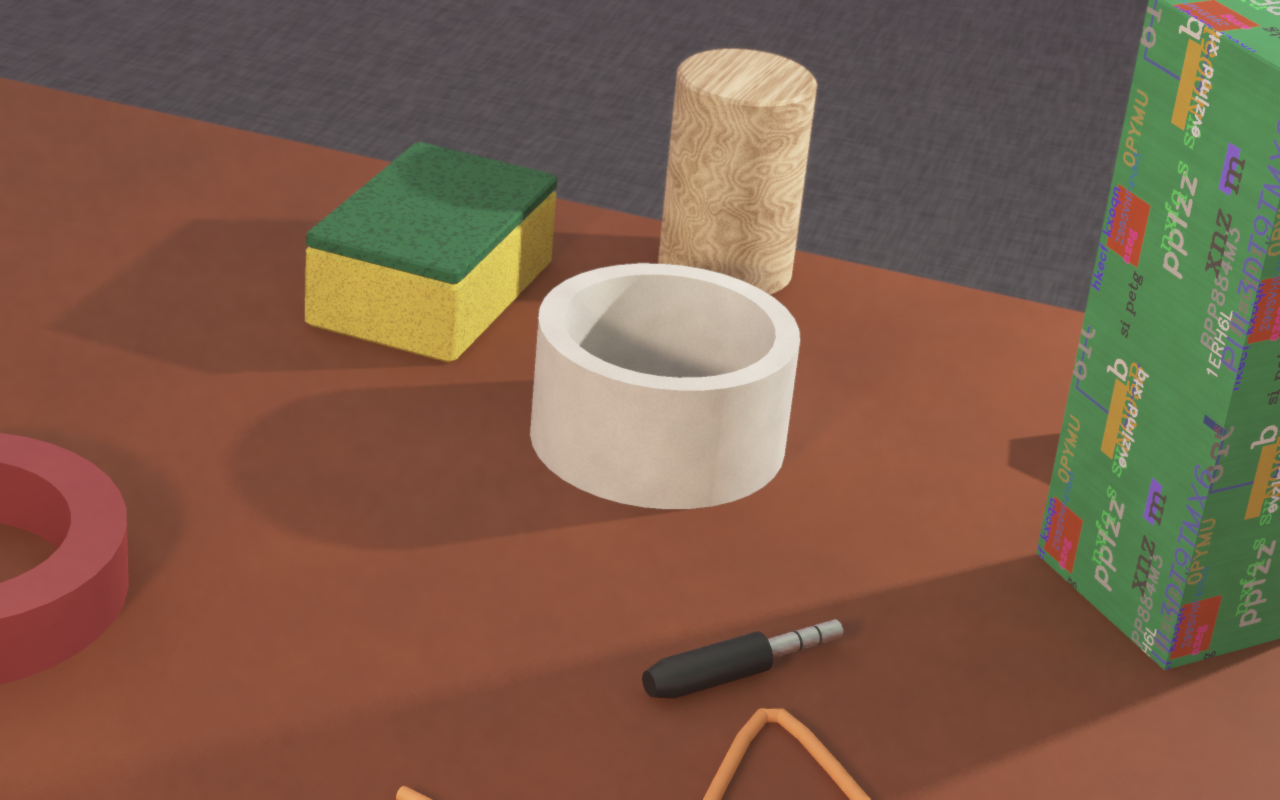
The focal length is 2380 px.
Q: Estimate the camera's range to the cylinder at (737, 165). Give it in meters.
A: approx. 0.937 metres
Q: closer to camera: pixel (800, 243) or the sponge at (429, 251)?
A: the sponge at (429, 251)
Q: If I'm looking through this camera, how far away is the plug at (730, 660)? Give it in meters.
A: approx. 0.739 metres
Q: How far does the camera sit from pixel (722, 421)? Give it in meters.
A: approx. 0.817 metres
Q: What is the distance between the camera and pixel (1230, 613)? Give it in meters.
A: approx. 0.773 metres
